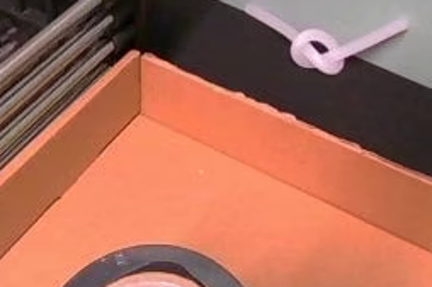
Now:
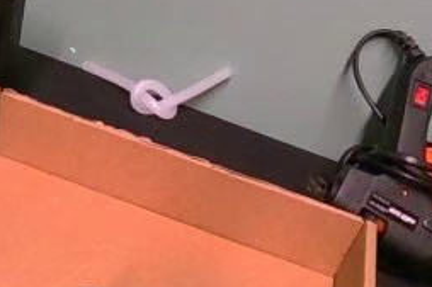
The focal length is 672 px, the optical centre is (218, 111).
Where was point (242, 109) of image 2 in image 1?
[420, 63]
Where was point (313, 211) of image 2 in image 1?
out of view
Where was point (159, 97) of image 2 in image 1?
[323, 49]
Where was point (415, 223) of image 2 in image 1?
out of view
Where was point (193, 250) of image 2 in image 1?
[339, 239]
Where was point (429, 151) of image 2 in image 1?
out of view
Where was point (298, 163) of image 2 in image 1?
out of view
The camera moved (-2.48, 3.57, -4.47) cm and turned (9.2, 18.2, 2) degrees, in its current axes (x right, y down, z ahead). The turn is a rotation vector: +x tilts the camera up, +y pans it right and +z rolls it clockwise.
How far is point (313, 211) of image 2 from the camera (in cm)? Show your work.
Same point in image 1: out of view, so can't triangulate
Estimated depth ≈ 32.5 cm
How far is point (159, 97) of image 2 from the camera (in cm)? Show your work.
Same point in image 1: (323, 49)
Lens distortion: small
With the camera's turn undone = (323, 49) rotated by (-9.2, -18.2, -2) degrees = (107, 158)
Disparity in y = 158 - 97 = 61 px
Pixels from centre = 158 - 111 = 47 px
Depth = (focal length * move down - pixels from centre * move ahead) / disparity = (672 * 3.57 - 47 * (-4.47)) / 61 = (2399.04 - (-210.09)) / 61 = 2609.13 / 61 = 42.8 cm
